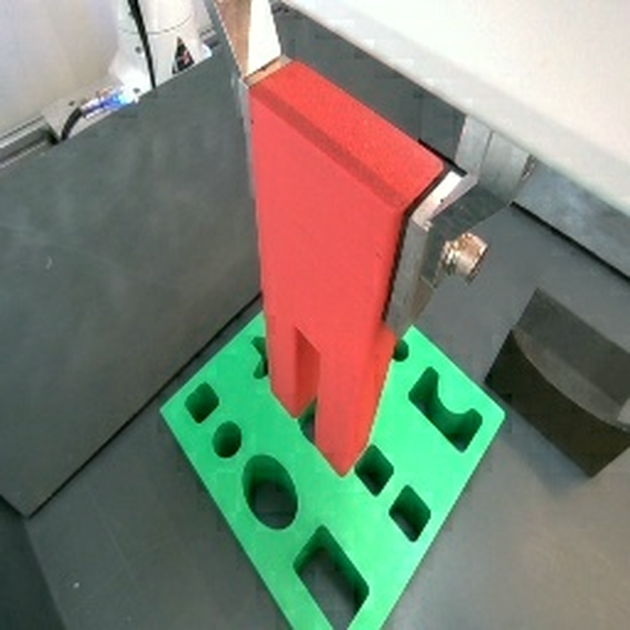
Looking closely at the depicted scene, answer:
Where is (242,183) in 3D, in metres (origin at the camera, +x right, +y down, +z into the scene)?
(-0.079, -0.123, 0.468)

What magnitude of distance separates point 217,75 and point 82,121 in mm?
308

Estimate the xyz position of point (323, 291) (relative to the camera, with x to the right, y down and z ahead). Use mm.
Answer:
(6, -8, 154)

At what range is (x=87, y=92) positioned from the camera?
26.29 inches

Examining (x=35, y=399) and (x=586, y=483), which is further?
(x=586, y=483)

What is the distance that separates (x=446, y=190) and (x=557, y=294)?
467mm

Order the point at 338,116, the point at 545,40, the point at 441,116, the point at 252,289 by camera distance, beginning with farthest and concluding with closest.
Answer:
the point at 441,116 → the point at 252,289 → the point at 338,116 → the point at 545,40

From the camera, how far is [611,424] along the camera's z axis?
0.338m

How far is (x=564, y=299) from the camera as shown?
48.5 centimetres

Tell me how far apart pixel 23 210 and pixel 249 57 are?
0.906 ft

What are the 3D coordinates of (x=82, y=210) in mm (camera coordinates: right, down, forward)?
(-207, -74, 351)

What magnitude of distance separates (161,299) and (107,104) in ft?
1.115

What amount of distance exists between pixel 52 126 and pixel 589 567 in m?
0.843

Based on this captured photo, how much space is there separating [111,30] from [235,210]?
1.503 ft

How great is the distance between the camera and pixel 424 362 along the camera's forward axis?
0.384 m

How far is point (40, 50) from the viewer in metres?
0.635

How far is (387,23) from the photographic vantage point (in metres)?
0.076

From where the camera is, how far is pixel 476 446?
343 mm

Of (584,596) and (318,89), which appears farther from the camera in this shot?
(584,596)

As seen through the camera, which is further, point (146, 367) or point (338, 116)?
point (146, 367)

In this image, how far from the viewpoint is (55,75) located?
66.4 centimetres

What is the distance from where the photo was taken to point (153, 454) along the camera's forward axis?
1.294 feet

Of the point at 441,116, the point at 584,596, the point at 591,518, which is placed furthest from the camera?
the point at 441,116
